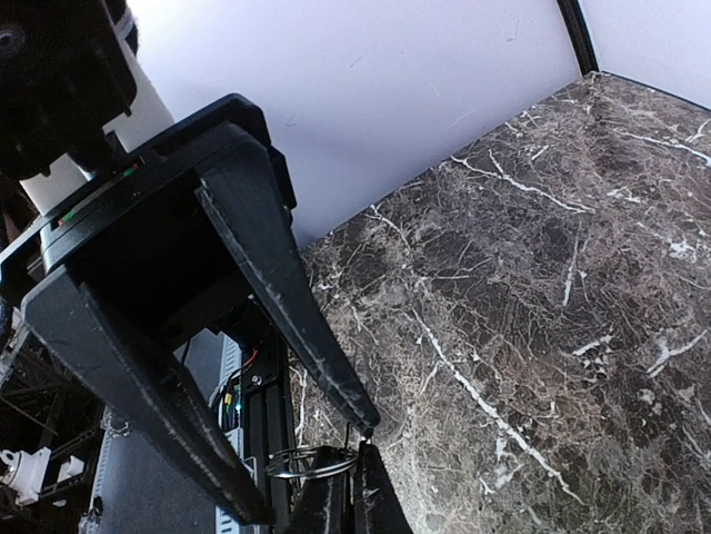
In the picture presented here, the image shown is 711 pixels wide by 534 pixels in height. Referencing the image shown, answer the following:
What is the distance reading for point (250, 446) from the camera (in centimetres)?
42.7

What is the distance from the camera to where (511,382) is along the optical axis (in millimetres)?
310

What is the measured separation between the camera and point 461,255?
450 millimetres

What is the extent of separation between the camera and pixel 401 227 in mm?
555

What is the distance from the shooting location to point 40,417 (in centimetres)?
236.3

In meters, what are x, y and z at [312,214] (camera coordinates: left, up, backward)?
(0.059, 0.099, -0.689)

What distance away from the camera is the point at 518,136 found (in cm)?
54.4

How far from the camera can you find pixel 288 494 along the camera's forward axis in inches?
13.80

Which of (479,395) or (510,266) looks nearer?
(479,395)

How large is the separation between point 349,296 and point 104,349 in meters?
0.446

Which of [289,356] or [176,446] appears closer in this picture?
[176,446]

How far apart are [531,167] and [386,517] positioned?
20.71 inches

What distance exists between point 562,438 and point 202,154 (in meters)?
0.311

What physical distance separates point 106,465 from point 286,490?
46.4 cm

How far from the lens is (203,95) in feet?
1.768

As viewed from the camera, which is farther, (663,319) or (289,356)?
(289,356)

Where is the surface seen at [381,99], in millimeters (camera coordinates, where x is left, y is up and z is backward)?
(-61, 281, -593)
